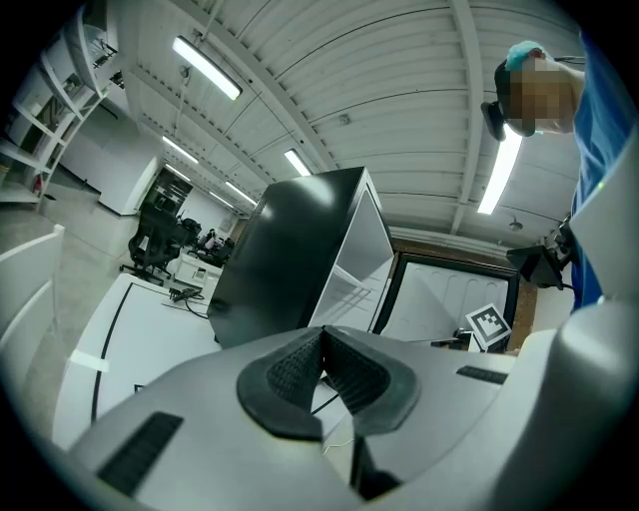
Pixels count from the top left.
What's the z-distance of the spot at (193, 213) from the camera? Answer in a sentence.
The z-distance from the camera to the spot at (193, 213) is 4.02 m.

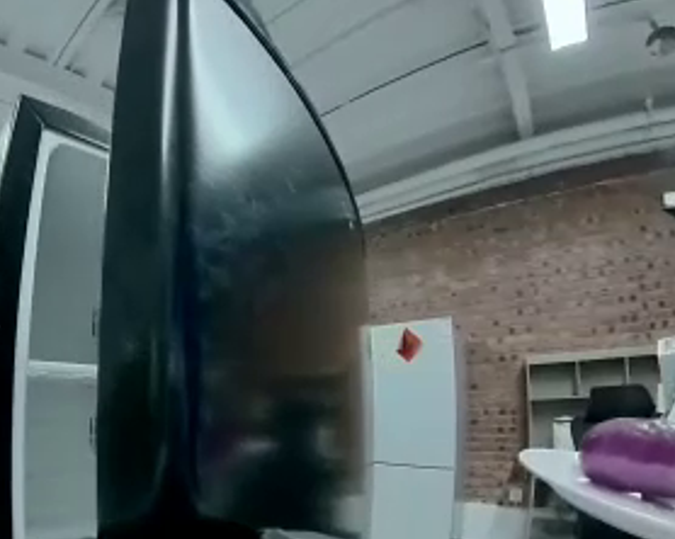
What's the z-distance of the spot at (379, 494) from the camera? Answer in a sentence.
The z-distance from the camera to the spot at (379, 494) is 2.04 m.

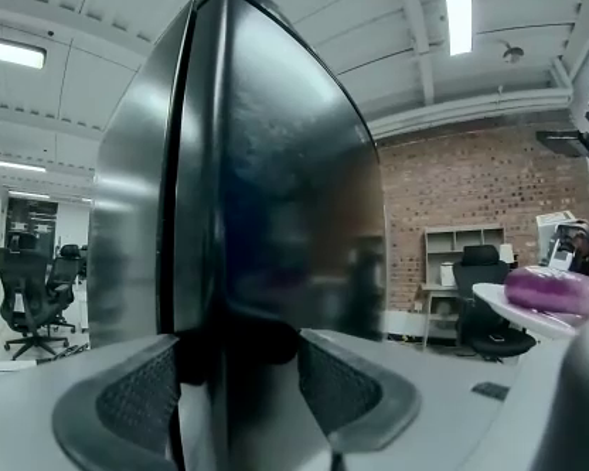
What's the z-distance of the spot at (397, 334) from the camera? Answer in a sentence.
The z-distance from the camera to the spot at (397, 334) is 2.50 m.

